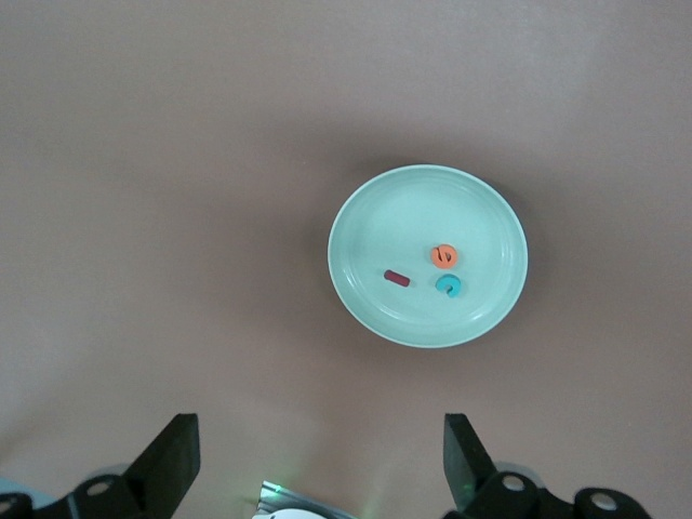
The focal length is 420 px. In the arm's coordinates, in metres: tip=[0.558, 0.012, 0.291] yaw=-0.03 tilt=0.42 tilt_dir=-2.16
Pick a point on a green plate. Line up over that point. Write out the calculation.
Green plate: pixel (412, 210)
Spot straight below the gripper: (404, 203)
Offset right in the picture ~ 0.008 m
Offset up in the picture ~ -0.007 m
Picture right, in the arm's axes = (cos(yaw), sin(yaw)) = (cos(-0.03), sin(-0.03)) = (1.000, -0.030)
Picture up, in the arm's axes = (-sin(yaw), cos(yaw)) = (0.030, 1.000)
Move = offset right * picture right + offset up * picture up = 0.008 * (1.000, -0.030) + (-0.007) * (0.030, 1.000) = (0.008, -0.007) m
New position = tip + move = (0.558, 0.012) + (0.008, -0.007) = (0.566, 0.005) m
Length of the move = sqrt(0.008**2 + (-0.007)**2) = 0.011 m
Lined up already (within 0.02 m)? 0.011 < 0.02, so yes
